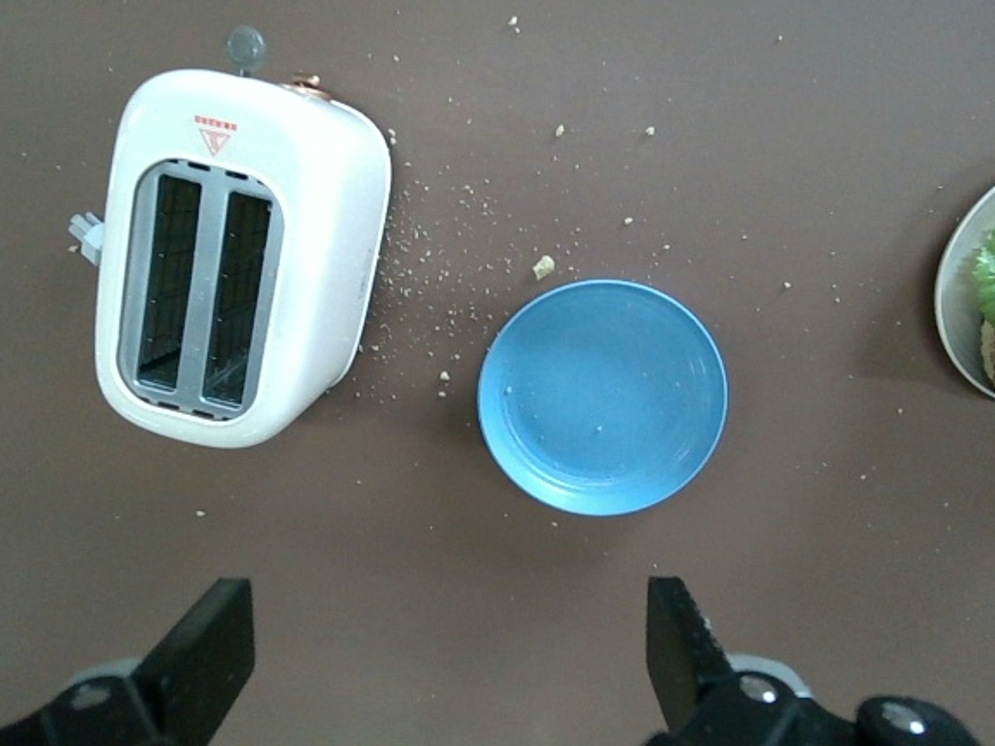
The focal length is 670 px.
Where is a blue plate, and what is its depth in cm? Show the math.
Pixel: (602, 391)
Edges: (479, 398), (726, 398)
Size in the image = 726 - 479 = 247 px
Actual size ≈ 19.6 cm
Distance from the camera = focal length · actual size / size in the image = 670 · 19.6 / 247 = 53.2 cm
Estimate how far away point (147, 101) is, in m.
0.363
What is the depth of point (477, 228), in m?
0.531
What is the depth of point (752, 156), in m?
0.506
